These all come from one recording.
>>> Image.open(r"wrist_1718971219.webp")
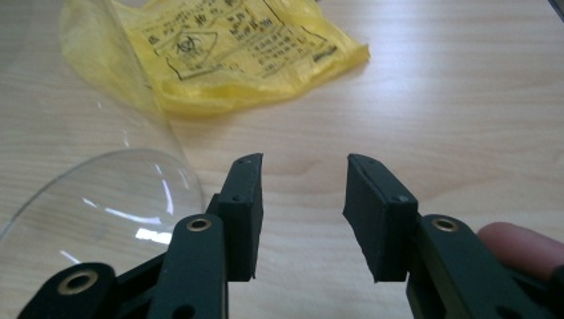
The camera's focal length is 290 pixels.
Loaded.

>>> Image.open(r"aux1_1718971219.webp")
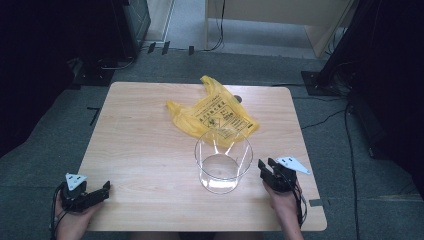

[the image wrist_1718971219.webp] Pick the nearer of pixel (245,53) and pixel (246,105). Pixel (246,105).
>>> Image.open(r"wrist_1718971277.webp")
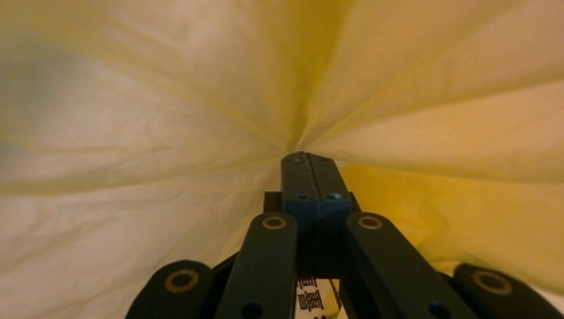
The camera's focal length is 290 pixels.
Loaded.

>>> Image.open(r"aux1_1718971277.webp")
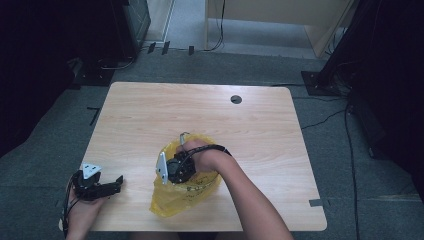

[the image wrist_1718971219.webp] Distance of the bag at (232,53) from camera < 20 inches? Yes.
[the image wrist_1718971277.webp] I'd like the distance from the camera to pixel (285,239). ~2.6 inches.
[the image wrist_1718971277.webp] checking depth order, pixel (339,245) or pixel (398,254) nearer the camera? Pixel (398,254).
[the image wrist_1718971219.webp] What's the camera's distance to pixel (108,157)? ~9.0 inches.
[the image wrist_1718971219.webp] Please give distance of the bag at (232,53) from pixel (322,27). ~3.6 inches.
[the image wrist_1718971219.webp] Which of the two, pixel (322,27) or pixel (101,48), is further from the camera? Pixel (101,48).
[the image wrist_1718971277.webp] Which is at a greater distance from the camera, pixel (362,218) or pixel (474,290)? Pixel (362,218).
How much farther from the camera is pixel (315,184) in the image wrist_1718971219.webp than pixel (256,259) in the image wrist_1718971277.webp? 5.1 inches.
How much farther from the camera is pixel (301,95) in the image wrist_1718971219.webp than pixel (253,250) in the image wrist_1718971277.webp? 7.1 inches.
